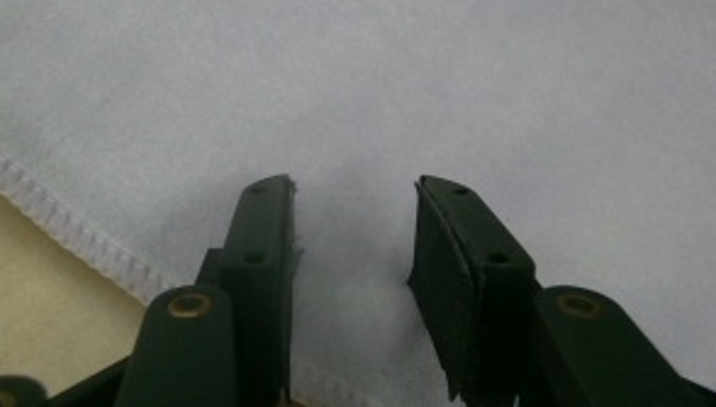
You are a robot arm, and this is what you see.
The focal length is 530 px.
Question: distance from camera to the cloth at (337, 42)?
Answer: 15.9 centimeters.

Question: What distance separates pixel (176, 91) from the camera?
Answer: 12.2 centimeters.

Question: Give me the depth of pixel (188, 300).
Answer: 7.0 centimeters.

